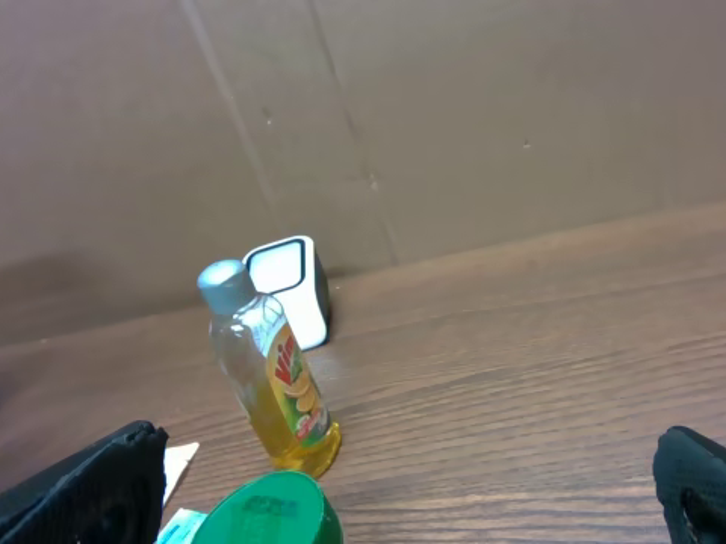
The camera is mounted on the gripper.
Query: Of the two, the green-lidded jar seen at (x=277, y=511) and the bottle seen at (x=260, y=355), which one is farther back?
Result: bottle
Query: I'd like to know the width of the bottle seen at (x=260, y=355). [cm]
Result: 4.9
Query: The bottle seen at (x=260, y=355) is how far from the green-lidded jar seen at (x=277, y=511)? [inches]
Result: 4.4
